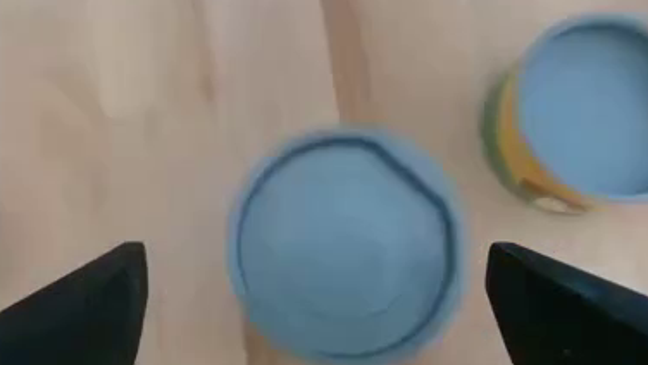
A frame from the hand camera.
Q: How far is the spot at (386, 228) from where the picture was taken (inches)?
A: 5.9 inches
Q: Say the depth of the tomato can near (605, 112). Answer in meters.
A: 0.192 meters
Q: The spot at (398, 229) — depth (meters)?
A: 0.151 meters
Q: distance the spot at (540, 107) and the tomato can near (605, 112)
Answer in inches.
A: 0.9 inches
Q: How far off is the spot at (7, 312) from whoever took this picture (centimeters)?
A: 7.2 centimeters
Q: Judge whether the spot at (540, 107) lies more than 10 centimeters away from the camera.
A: Yes
